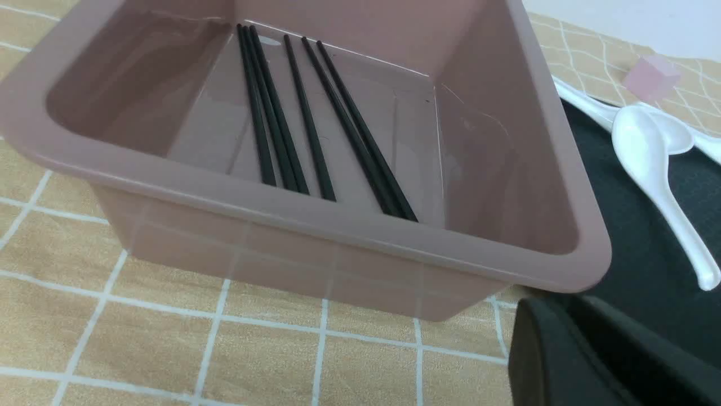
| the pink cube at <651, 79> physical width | 4.2 cm. |
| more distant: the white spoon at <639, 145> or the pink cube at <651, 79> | The pink cube. |
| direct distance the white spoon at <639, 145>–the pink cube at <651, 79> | 16.3 cm. |
